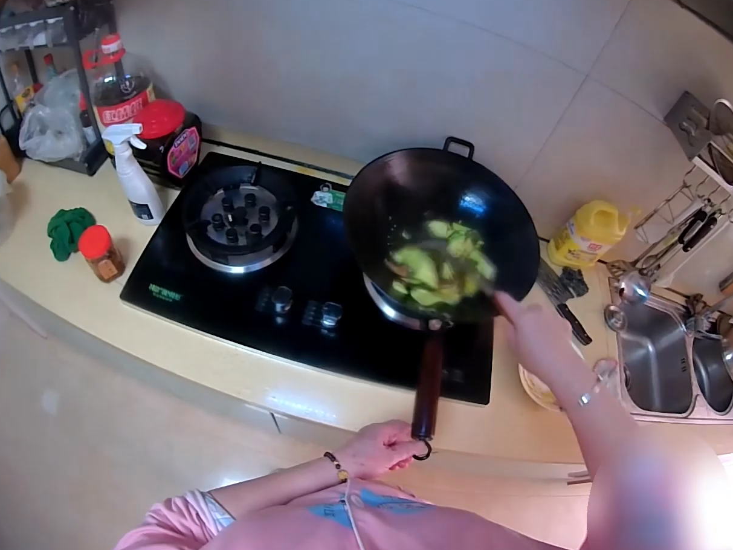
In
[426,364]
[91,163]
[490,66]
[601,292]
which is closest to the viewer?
[426,364]

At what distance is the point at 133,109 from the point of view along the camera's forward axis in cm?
64.7

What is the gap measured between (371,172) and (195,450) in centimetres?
101.1

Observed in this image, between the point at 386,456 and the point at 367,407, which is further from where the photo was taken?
the point at 367,407

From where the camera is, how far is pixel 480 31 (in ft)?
1.732

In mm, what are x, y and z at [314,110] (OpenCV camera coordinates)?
(-125, -380, 804)

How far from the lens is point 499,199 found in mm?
681

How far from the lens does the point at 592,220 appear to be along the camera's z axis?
2.411ft

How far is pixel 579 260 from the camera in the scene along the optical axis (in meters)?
0.827

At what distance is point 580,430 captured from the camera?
0.344 m

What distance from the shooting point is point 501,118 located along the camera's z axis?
66.6 cm

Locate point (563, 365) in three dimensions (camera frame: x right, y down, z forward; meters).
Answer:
(0.220, 0.104, 0.370)

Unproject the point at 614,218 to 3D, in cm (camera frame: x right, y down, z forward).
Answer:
(57.4, -12.7, 71.9)

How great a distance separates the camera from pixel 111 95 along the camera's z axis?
1.935 feet

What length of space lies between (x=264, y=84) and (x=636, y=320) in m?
1.406

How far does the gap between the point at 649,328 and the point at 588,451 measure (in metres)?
1.022

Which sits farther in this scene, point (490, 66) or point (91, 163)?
point (91, 163)

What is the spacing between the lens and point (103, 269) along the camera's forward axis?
59.8 centimetres

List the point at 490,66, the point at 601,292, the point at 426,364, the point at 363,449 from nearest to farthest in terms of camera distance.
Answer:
the point at 363,449 < the point at 426,364 < the point at 490,66 < the point at 601,292

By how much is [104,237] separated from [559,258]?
1030 mm

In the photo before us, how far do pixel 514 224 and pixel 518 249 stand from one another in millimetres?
52

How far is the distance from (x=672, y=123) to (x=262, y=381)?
922mm
